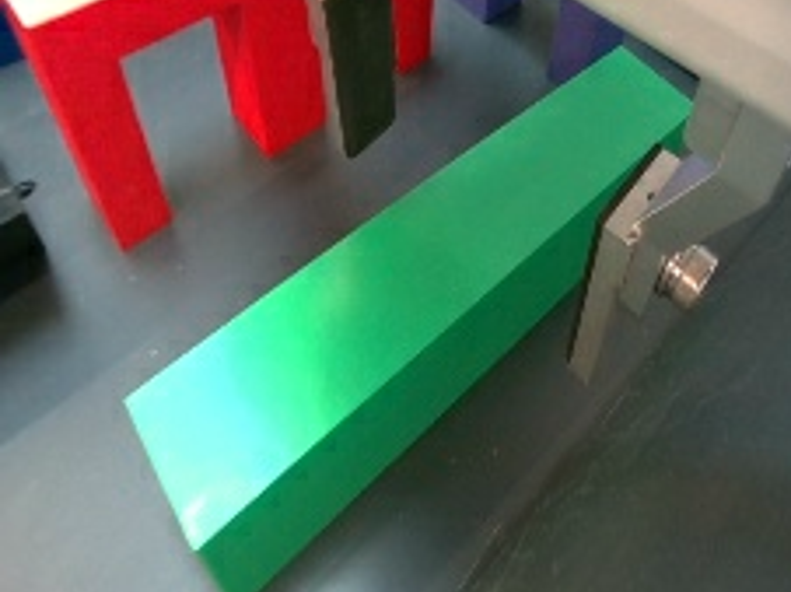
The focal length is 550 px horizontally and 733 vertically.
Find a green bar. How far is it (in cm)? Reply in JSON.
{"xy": [257, 439], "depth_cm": 13.1}
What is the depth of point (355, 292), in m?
0.153
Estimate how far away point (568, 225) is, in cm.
17.4
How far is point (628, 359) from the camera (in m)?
0.195
